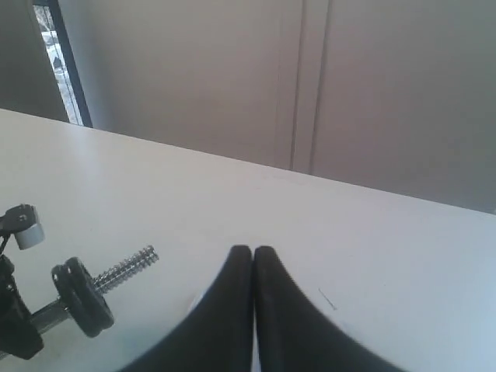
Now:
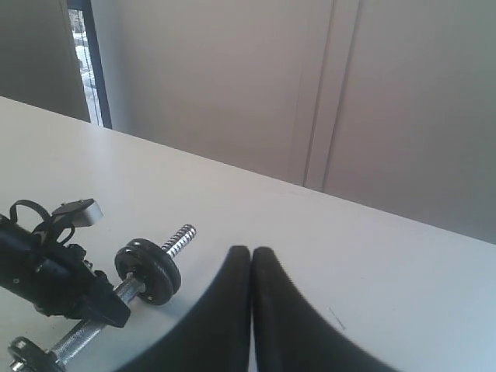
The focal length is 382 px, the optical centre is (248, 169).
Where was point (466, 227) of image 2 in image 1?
[454, 197]
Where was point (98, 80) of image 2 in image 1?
[72, 77]
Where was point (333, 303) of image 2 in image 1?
[325, 286]
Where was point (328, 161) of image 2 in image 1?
[313, 142]
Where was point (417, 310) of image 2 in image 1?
[409, 286]
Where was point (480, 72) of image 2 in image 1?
[458, 40]
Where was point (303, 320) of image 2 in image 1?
on the gripper
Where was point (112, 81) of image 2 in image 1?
[87, 77]
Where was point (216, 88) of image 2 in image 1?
[194, 77]
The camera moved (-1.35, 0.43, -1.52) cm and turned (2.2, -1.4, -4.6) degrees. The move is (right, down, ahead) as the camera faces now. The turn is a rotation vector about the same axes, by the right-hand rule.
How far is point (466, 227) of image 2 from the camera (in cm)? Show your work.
Match in image 1: (454, 197)
Lens distortion: small
Corrected for the turn = (454, 197) rotated by (-2.2, 1.4, 4.6) degrees = (464, 229)
Parallax in x = 464 − 466 = -2 px, too small to triangulate
Depth by eye ≈ 98.2 cm
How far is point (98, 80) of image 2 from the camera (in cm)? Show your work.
Match in image 1: (72, 77)
Lens distortion: small
Corrected for the turn = (72, 77) rotated by (-2.2, 1.4, 4.6) degrees = (92, 80)
Parallax in x = 92 − 98 = -6 px, too small to triangulate
Depth by eye ≈ 140.0 cm
